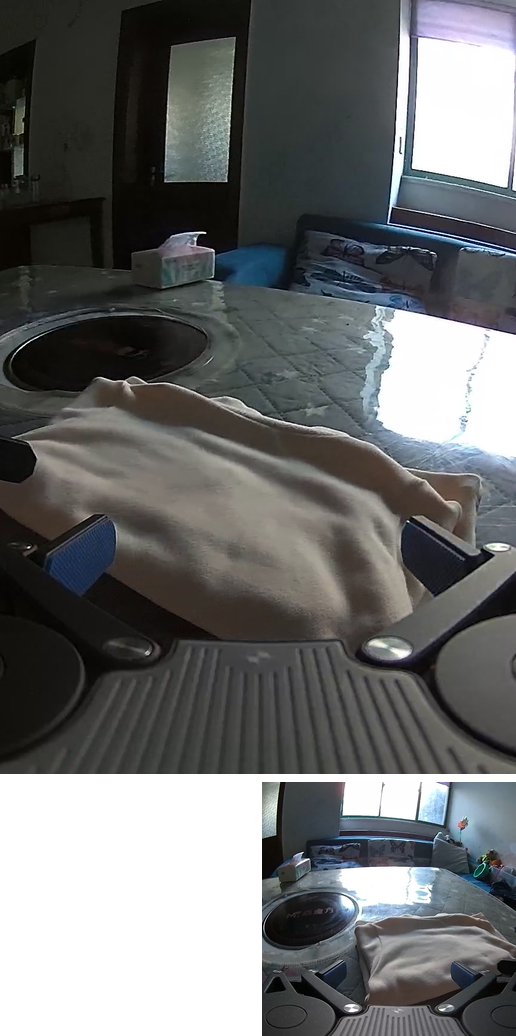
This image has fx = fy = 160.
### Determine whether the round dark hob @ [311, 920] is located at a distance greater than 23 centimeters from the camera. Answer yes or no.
Yes.

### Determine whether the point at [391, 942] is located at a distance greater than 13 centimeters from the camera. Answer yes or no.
Yes.

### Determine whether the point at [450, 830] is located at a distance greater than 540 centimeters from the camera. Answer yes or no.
No.

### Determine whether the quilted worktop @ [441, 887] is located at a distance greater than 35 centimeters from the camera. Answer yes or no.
Yes.

